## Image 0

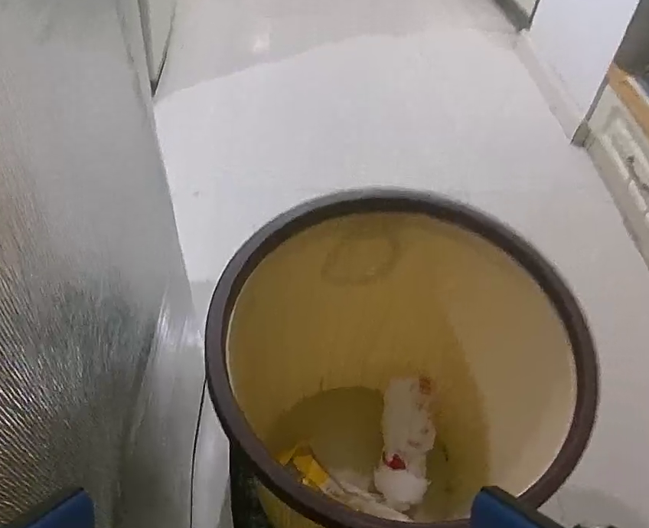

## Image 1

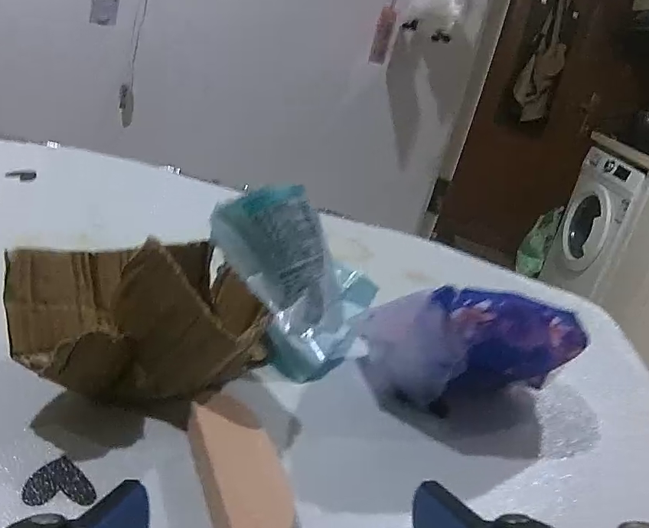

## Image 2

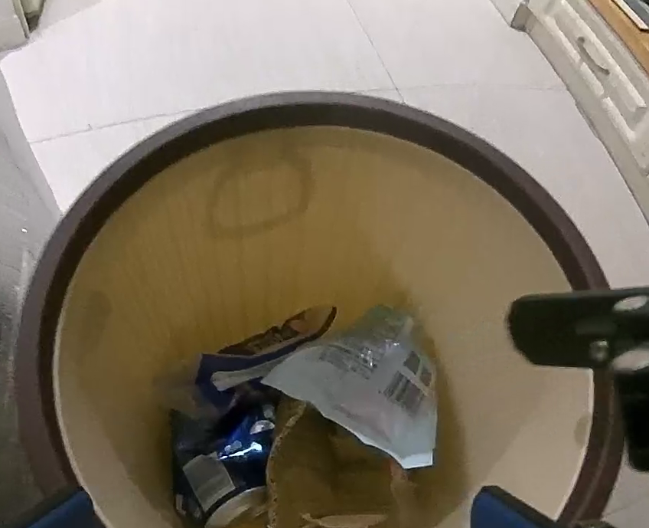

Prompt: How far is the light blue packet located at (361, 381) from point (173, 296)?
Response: 0.121 m

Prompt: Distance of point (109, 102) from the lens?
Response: 0.926 m

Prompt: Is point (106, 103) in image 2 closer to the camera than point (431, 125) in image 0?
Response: Yes

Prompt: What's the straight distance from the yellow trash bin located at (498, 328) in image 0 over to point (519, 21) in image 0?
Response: 1.570 m

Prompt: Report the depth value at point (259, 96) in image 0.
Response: 1.310 m

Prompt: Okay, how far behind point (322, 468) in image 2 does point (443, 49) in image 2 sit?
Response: 0.789 m

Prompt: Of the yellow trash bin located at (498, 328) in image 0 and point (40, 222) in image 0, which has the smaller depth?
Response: Point (40, 222) in image 0

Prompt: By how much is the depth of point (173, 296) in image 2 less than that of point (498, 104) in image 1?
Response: 2.576 m

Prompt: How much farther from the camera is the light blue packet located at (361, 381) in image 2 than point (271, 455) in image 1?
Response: 0.147 m

